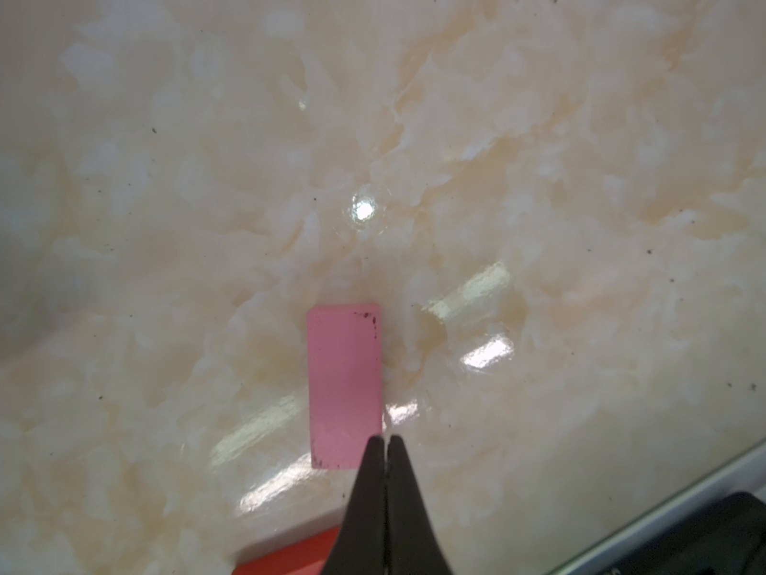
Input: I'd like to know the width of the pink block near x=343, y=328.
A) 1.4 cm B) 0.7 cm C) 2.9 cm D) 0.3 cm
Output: C
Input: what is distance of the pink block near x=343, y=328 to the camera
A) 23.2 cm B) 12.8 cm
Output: B
